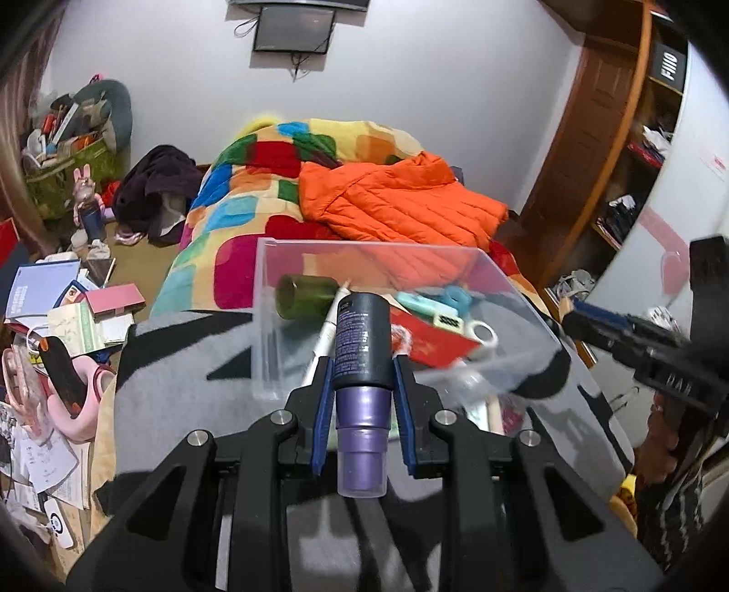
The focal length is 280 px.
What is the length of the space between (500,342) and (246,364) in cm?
26.4

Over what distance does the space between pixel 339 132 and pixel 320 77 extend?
2.778 ft

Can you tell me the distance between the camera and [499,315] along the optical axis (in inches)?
11.57

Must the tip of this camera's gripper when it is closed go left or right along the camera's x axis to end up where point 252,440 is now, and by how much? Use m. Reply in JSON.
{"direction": "left", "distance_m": 0.030}

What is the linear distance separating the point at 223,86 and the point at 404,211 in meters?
1.400

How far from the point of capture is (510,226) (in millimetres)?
2236

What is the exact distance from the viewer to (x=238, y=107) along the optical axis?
1.208 meters

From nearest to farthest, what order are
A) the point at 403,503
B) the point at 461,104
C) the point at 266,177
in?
1. the point at 403,503
2. the point at 266,177
3. the point at 461,104

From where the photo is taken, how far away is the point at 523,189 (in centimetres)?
214.9

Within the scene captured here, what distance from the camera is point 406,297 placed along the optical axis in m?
0.317

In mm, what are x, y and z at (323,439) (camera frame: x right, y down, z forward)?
(-12, 44, 76)

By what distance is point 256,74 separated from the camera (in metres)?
1.097

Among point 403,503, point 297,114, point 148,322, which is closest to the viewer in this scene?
point 403,503

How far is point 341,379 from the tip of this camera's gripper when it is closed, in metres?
0.029

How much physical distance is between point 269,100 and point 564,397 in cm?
175.0

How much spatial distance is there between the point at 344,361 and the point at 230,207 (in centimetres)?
59.5

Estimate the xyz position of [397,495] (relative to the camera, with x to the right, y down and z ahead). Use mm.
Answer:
(24, 145, 163)

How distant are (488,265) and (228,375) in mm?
296

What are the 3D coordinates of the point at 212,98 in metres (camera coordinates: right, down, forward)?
(-0.853, -1.097, 1.108)

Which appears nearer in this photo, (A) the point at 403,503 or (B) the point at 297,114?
(A) the point at 403,503

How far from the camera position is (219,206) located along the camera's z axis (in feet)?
1.933

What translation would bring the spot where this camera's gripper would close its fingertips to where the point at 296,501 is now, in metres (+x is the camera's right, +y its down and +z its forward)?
(-0.046, 0.106, 0.017)

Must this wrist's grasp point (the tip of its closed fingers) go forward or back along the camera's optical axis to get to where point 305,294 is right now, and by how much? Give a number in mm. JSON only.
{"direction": "forward", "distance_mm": 116}

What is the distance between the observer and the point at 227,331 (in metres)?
0.245

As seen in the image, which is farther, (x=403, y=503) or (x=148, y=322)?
(x=148, y=322)

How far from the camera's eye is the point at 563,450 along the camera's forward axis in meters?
0.200

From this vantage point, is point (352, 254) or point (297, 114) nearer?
point (352, 254)
